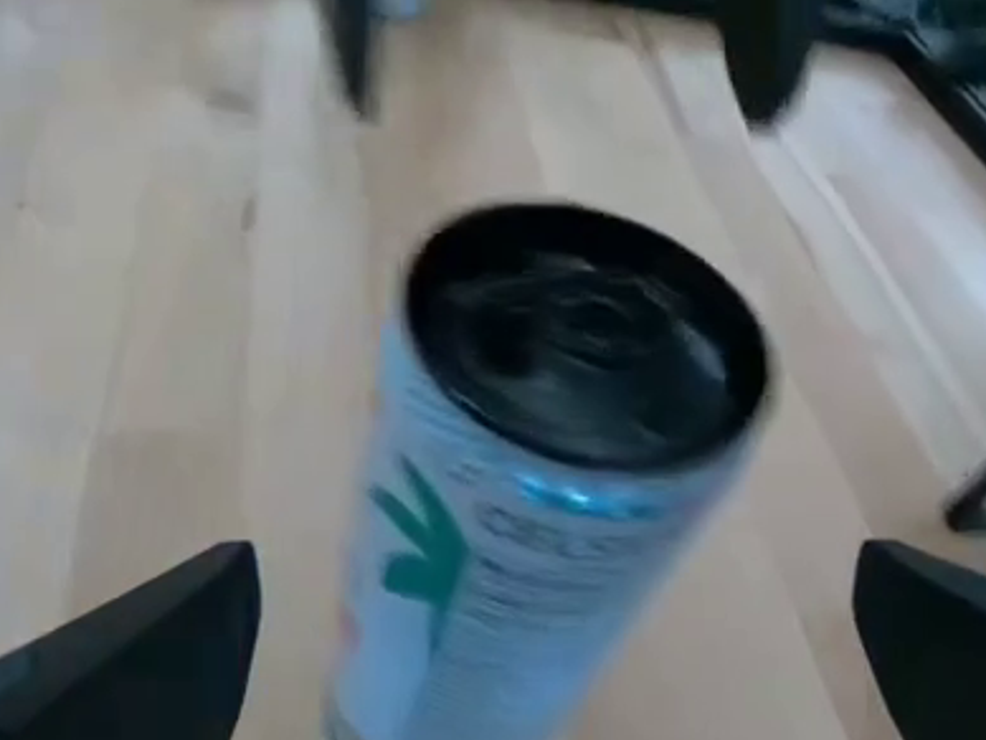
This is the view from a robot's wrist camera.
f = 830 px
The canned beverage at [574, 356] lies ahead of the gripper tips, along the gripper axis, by 0.8 inches.
